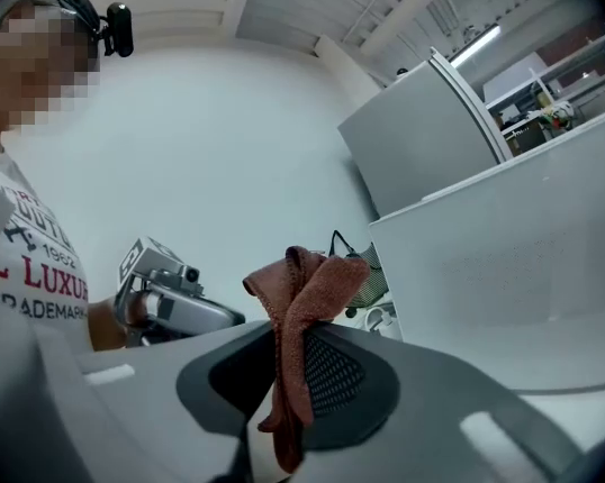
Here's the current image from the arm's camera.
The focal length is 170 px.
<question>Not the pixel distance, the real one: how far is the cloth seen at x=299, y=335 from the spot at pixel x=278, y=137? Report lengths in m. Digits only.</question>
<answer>0.83</answer>
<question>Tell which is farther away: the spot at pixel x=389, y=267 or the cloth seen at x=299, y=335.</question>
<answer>spot at pixel x=389, y=267</answer>
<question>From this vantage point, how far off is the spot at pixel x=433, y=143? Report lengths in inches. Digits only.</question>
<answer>19</answer>
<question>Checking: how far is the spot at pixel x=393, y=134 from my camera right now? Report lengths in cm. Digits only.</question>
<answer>57</answer>
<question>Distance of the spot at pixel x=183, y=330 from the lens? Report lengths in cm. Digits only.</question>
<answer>11</answer>
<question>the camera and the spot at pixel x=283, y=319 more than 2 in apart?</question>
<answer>Yes.</answer>
